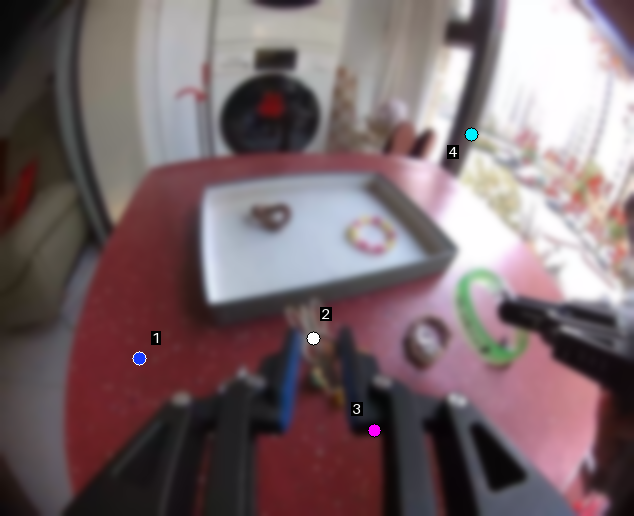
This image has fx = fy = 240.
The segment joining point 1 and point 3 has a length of 22.0cm.
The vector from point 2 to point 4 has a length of 122.9cm.
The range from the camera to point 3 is 6.3cm.
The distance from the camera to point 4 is 85.3cm.
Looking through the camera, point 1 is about 17.4cm away.
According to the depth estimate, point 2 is 12.2cm from the camera.
